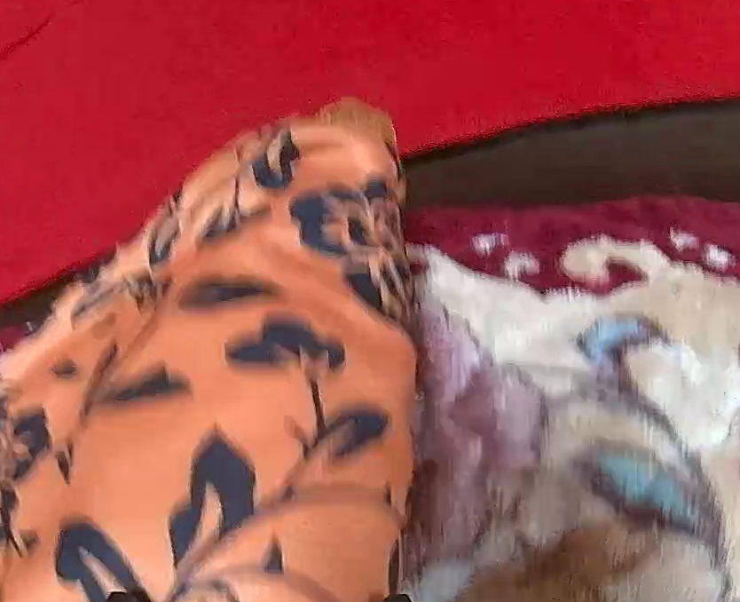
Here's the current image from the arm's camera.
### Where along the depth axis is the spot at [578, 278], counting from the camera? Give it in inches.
Roughly 9in.

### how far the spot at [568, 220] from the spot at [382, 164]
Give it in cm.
My estimate is 11cm.

